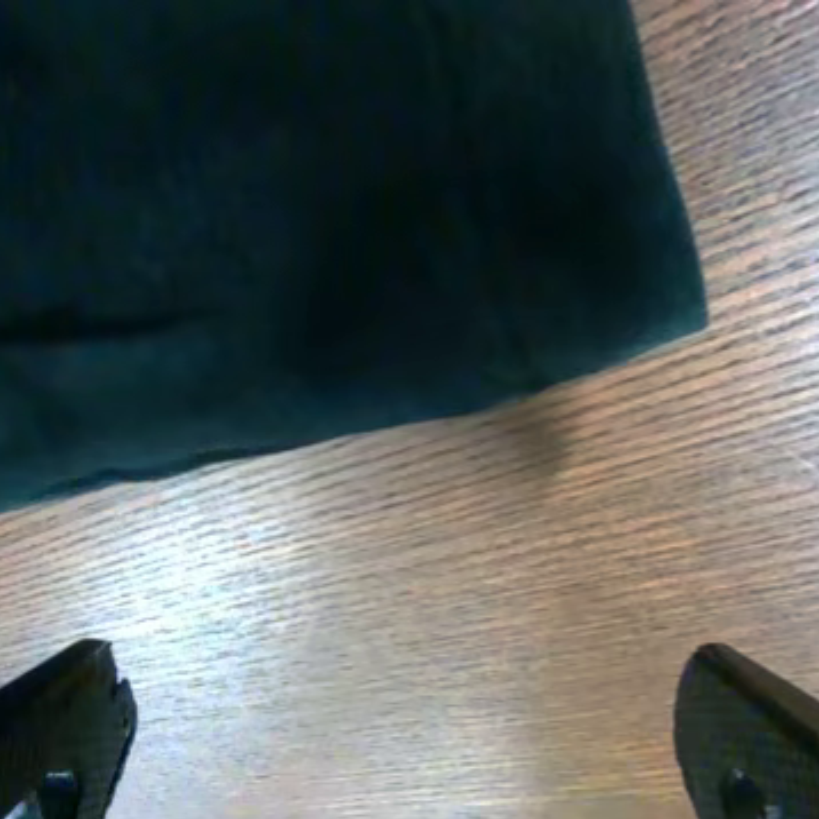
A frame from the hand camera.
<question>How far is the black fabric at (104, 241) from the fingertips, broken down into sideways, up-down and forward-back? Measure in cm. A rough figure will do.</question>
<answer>Left: 4 cm, up: 5 cm, forward: 4 cm.</answer>
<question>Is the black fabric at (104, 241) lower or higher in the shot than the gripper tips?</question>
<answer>Higher.</answer>
